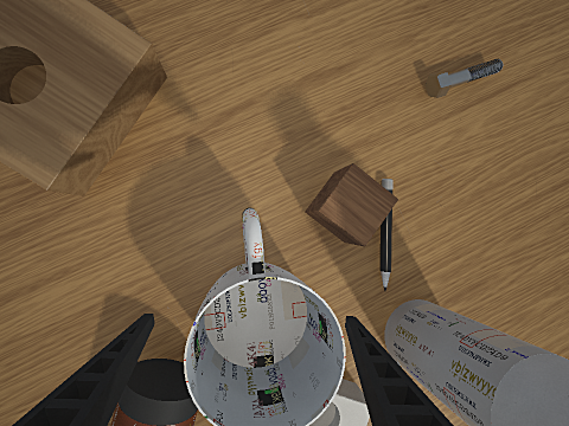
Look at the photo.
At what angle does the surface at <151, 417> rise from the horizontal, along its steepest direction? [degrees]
0 deg
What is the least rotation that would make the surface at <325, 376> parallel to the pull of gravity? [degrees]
0 deg
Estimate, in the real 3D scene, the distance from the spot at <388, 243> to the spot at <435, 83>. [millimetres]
140 millimetres
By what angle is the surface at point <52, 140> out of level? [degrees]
0 deg
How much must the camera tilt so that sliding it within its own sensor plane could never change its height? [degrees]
10 deg
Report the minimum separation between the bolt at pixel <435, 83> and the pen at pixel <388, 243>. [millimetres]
80 millimetres
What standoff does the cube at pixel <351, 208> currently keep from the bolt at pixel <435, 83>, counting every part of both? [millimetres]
104 millimetres
